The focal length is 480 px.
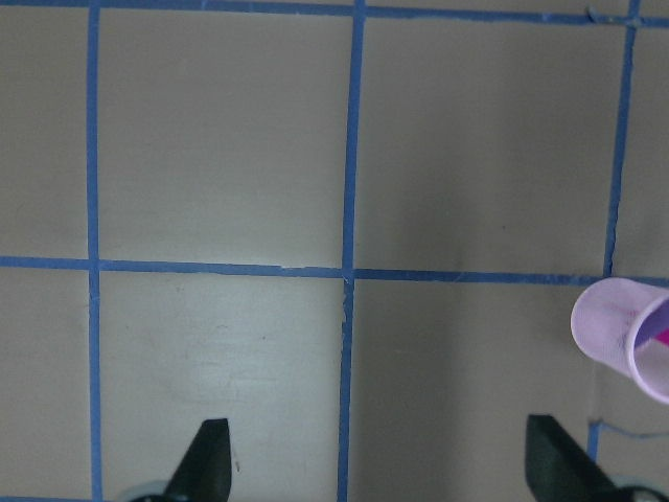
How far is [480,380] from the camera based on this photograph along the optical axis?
1.514 feet

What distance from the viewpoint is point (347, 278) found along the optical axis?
456mm

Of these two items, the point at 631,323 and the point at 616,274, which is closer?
the point at 631,323

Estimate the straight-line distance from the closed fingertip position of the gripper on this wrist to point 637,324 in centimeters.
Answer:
28.3

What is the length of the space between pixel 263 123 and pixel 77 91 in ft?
0.575

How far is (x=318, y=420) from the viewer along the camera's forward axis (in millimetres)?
468

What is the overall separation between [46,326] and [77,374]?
5.5 centimetres

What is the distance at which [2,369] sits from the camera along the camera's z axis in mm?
470

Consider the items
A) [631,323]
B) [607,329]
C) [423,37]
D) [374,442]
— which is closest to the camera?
[631,323]

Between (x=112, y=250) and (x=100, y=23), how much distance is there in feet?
0.683

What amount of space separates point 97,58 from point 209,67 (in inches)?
4.10

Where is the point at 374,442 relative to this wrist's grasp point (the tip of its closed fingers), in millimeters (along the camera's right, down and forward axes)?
(24, 126, 308)

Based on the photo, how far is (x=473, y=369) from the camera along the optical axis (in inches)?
18.14

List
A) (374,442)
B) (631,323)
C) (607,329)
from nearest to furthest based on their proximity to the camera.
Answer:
(631,323)
(607,329)
(374,442)

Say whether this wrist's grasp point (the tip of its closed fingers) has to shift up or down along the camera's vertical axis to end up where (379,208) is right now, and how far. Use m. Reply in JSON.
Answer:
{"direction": "up", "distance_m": 0.099}

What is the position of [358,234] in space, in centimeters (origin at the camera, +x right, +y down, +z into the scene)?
(1.9, -1.7, 45.3)

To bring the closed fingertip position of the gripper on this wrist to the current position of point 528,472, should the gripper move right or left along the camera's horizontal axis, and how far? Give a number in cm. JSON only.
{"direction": "right", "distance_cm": 4.5}

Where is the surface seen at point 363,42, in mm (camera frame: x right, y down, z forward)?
(23, -191, 439)

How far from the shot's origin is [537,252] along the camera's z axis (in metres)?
0.451

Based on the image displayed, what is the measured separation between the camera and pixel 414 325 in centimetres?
45.9

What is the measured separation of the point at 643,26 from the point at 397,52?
0.222 meters

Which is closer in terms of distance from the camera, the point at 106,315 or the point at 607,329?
the point at 607,329

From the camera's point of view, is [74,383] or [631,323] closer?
[631,323]

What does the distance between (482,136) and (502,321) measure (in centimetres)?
17.3

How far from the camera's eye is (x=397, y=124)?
44.5 centimetres

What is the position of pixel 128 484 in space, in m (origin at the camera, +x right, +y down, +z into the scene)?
(-0.206, 0.228, 0.476)

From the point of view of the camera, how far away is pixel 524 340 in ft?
1.502
